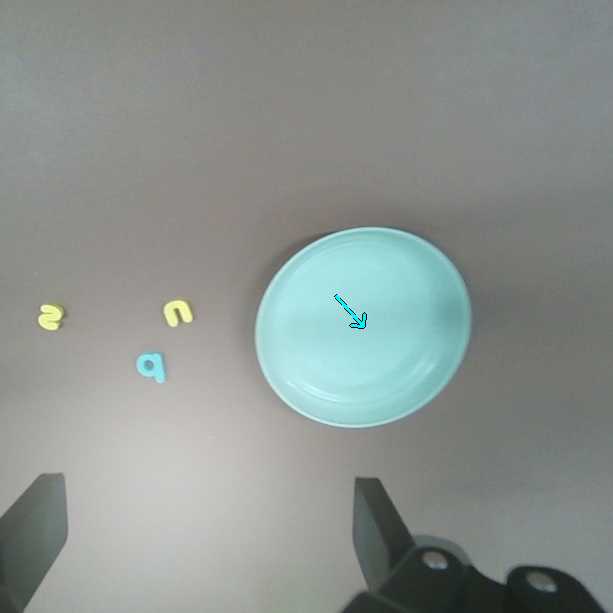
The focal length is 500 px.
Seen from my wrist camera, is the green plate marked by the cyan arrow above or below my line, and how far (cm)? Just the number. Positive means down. -0.6
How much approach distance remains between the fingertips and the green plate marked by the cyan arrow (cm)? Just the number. 31.6
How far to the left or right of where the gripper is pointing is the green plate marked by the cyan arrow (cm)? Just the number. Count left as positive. -12.6
